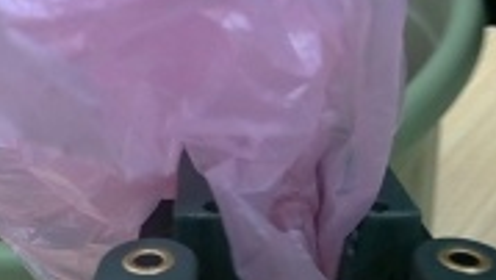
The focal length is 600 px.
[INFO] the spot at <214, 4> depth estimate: 9.7 cm.
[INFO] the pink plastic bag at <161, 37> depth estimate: 9.9 cm.
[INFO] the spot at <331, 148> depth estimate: 9.6 cm.
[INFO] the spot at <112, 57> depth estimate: 10.0 cm.
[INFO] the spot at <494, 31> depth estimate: 52.7 cm.
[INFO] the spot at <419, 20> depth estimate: 21.7 cm.
